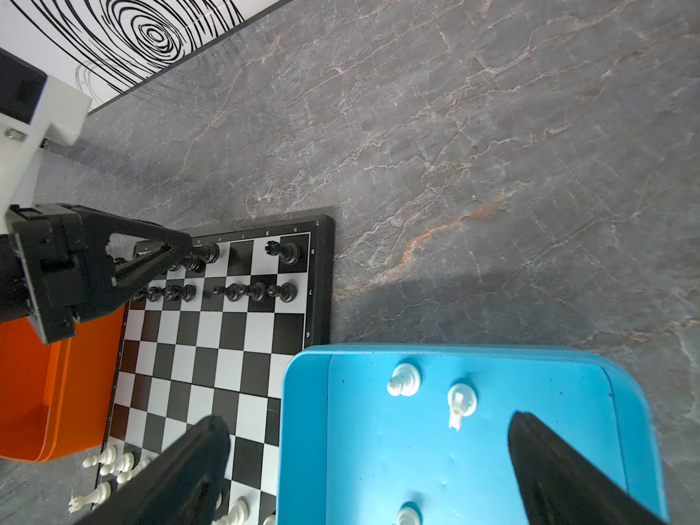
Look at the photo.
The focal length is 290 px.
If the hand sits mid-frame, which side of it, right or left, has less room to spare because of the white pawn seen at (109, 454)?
Left
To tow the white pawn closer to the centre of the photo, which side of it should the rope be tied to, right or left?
Right
